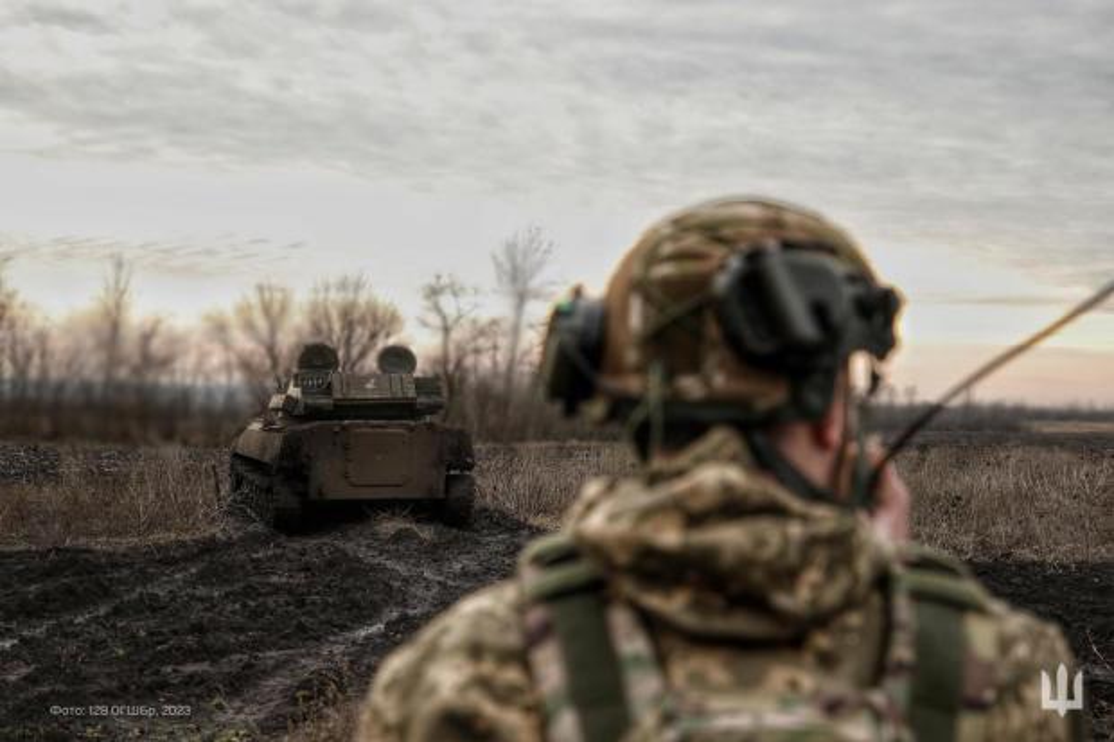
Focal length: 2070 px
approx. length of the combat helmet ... 0.26 meters
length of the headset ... 0.25 meters
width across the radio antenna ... 0.01 meters
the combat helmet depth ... 1.44 meters
